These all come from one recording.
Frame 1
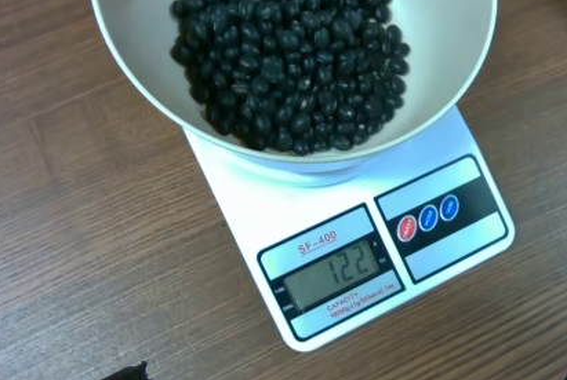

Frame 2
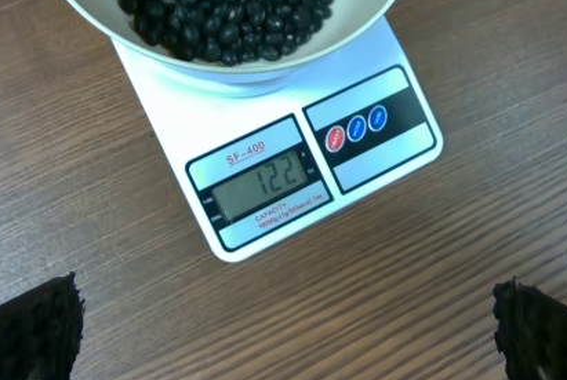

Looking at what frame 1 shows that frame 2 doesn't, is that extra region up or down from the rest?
up

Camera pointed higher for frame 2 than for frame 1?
no

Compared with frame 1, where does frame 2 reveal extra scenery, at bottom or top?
bottom

